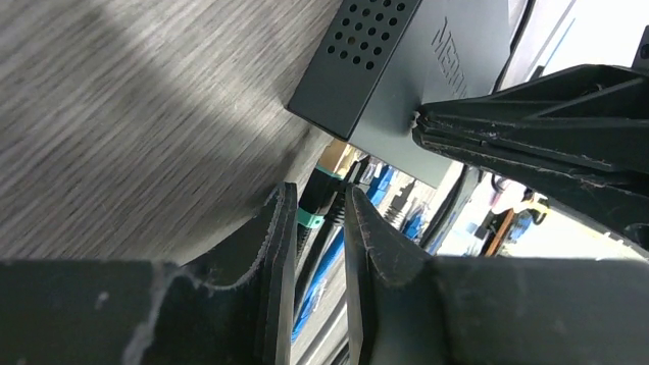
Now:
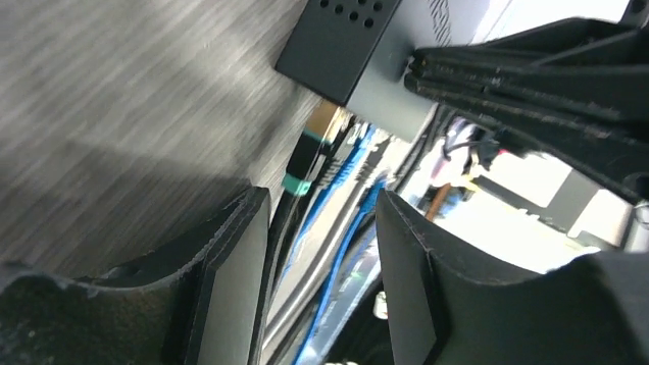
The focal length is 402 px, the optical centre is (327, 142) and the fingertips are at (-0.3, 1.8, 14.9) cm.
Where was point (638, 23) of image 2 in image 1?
[647, 69]
